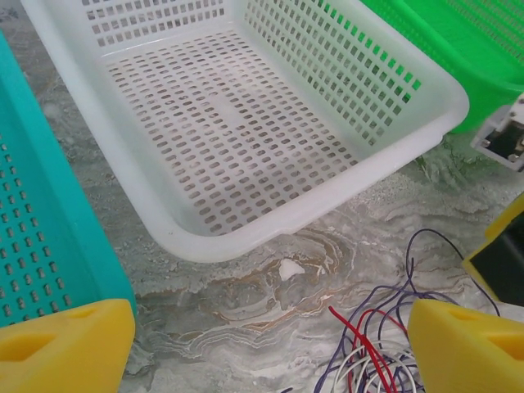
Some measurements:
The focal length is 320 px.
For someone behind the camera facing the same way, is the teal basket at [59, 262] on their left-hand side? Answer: Yes
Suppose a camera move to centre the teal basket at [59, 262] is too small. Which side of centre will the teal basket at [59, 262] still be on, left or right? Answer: Left
